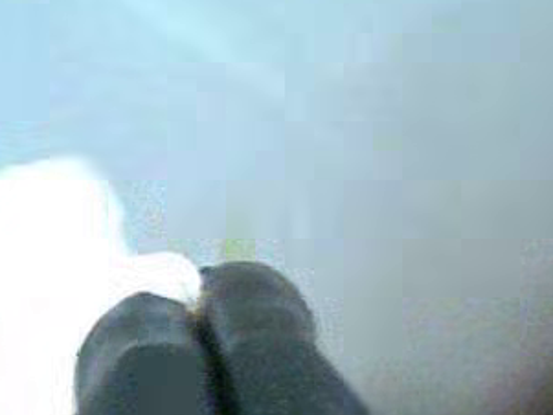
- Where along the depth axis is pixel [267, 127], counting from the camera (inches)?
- 12 in
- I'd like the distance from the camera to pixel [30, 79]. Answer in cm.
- 26 cm
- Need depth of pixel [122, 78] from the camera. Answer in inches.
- 11 in
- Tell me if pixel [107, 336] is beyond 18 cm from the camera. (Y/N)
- N
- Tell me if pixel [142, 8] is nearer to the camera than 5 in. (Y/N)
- N
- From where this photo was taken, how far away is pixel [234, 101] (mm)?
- 296 mm
